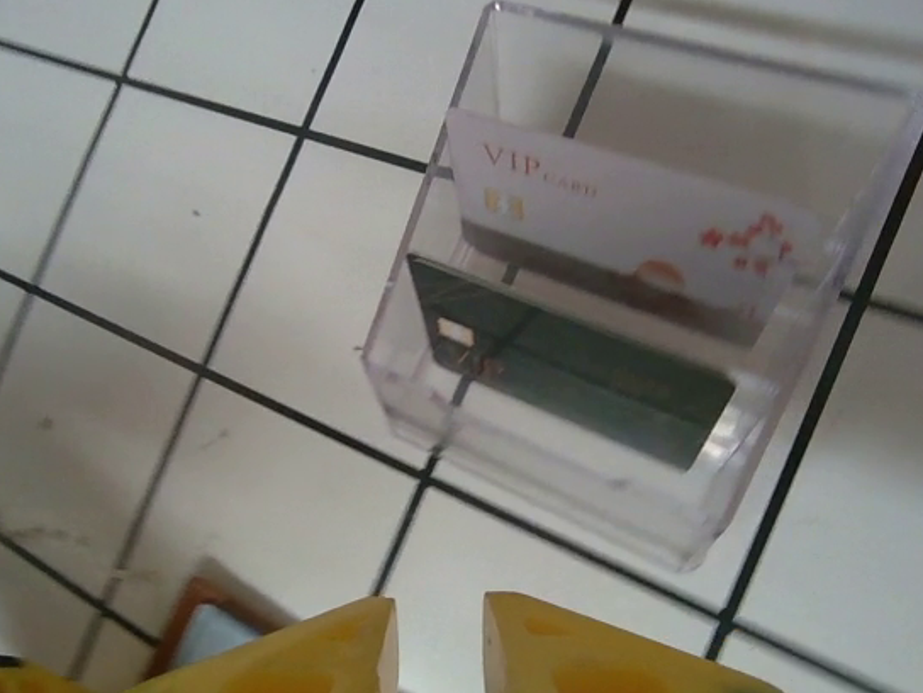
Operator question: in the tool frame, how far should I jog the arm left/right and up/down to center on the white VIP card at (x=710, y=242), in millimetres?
Move 66 millimetres right and 31 millimetres up.

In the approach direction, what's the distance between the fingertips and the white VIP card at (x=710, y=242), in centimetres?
9.1 centimetres in the pointing direction.

